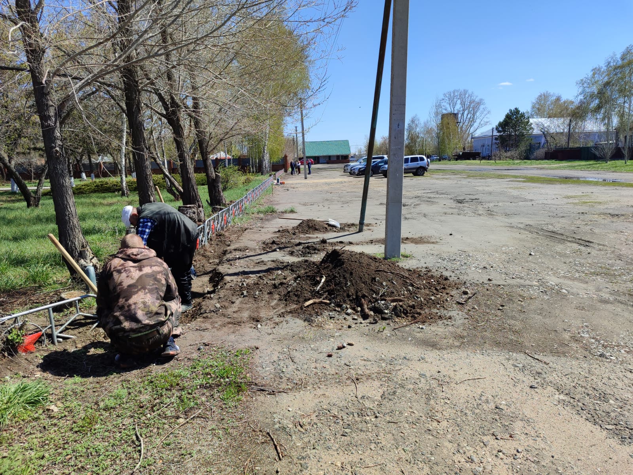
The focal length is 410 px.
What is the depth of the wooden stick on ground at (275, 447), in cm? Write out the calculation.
Edges: (268, 430), (282, 460)
True size ≈ 21.4 cm
Apparent size = √((282 − 268)² + (460 − 430)²) = 33 px
Depth = focal length × true size / apparent size = 410 × 21.4 / 33 = 265.9 cm
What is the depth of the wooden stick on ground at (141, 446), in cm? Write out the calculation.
Edges: (137, 423), (133, 473)
True size ≈ 33.1 cm
Apparent size = √((137 − 133)² + (473 − 423)²) = 50 px
Depth = focal length × true size / apparent size = 410 × 33.1 / 50 = 271.4 cm
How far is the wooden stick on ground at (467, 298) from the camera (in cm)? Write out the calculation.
Edges: (456, 302), (477, 292)
True size ≈ 30.9 cm
Apparent size = √((477 − 456)² + (302 − 292)²) = 23 px
Depth = focal length × true size / apparent size = 410 × 30.9 / 23 = 550.8 cm
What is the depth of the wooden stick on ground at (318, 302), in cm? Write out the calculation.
Edges: (303, 305), (330, 301)
True size ≈ 34.6 cm
Apparent size = √((330 − 303)² + (305 − 301)²) = 27 px
Depth = focal length × true size / apparent size = 410 × 34.6 / 27 = 525.4 cm
